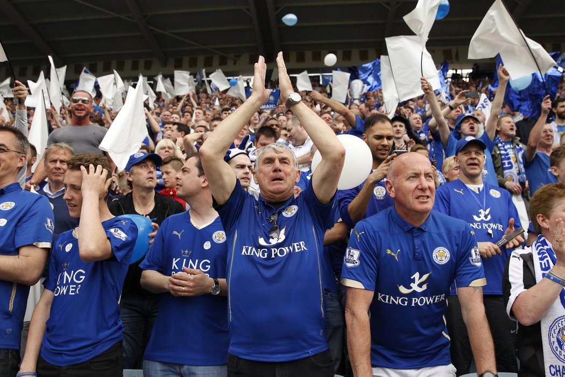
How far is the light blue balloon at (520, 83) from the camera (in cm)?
661.3
